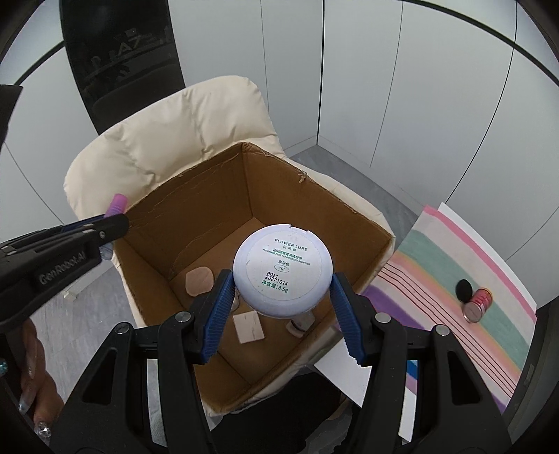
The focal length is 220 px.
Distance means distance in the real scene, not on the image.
spatial distance the spot at pixel (133,309) to the spot at pixel (388,215) = 112.7 centimeters
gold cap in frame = false
the spot at pixel (117,301) camera range = 78.7 centimeters
camera depth of the striped mat at (454,244) = 41.2 centimeters
depth reading for the box at (279,182) = 35.4 centimeters
